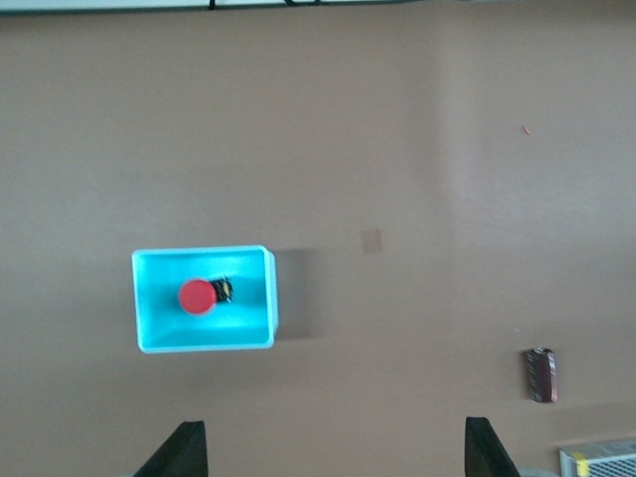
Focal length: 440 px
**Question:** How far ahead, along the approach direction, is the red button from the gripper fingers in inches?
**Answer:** 11.5

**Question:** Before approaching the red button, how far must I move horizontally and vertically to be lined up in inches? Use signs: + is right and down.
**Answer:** (-6.5, -0.1)

